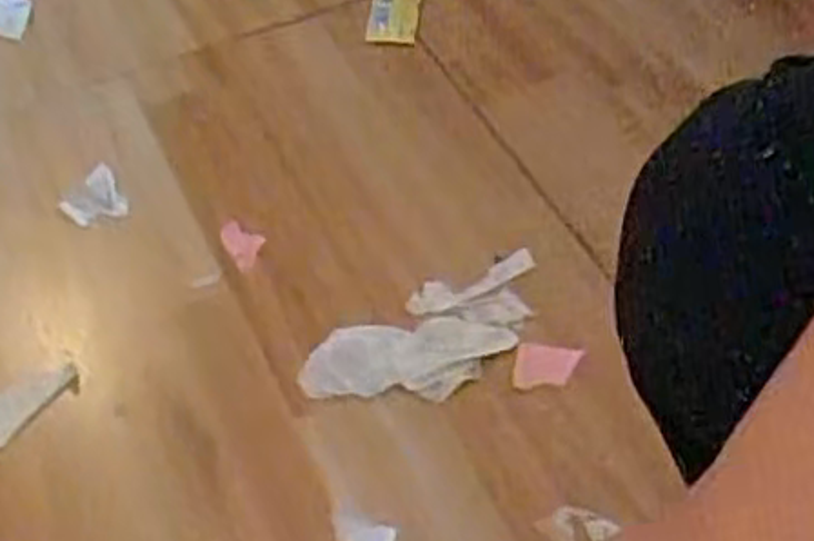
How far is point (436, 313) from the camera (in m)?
0.751
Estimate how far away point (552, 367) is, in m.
0.732
